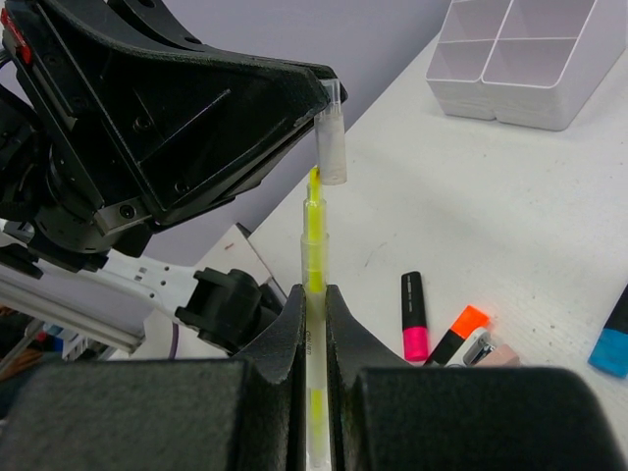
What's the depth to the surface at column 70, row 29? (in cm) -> 14.3
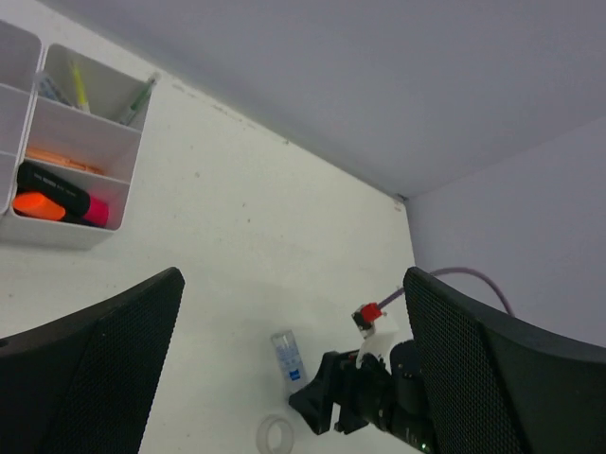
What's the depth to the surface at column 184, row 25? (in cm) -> 54.5
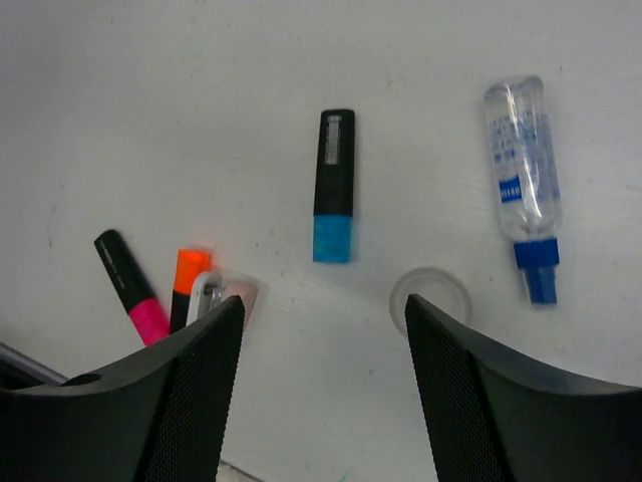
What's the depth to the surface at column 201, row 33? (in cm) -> 31.2
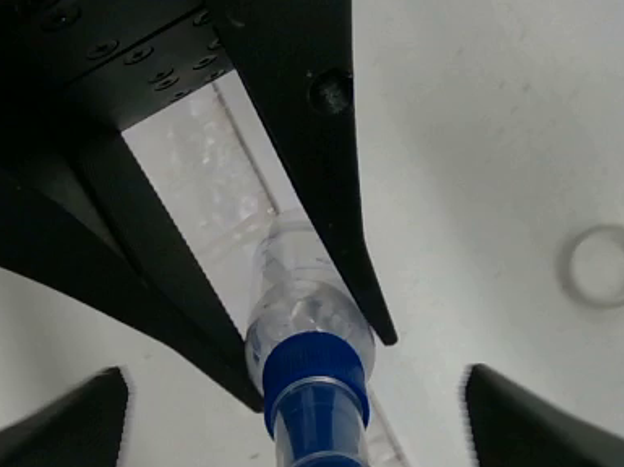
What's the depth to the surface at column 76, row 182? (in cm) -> 11.6
